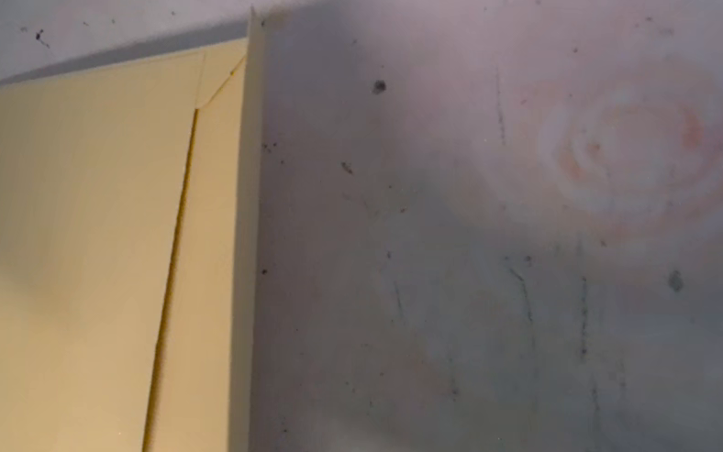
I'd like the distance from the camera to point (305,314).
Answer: Approximately 15.5 cm.
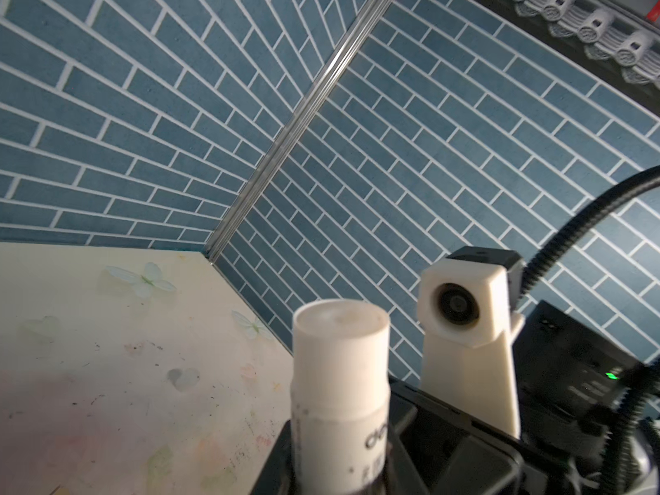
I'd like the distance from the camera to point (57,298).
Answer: Approximately 39.0 cm.
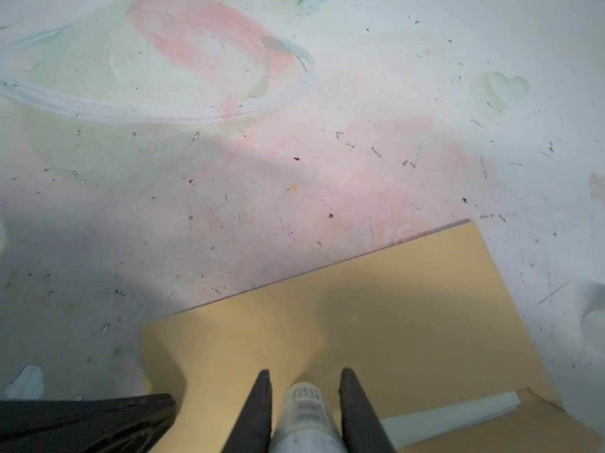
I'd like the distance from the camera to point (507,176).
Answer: Approximately 18.8 cm.
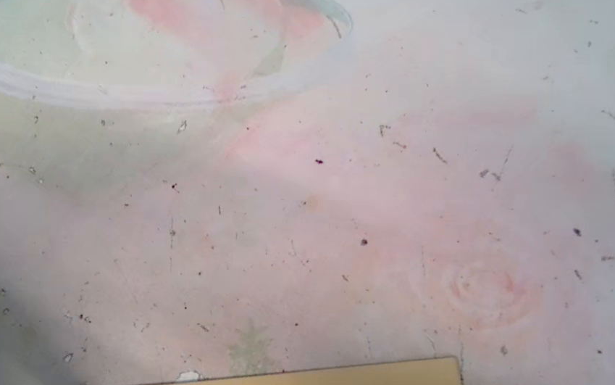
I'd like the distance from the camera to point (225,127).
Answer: Approximately 28.4 cm.
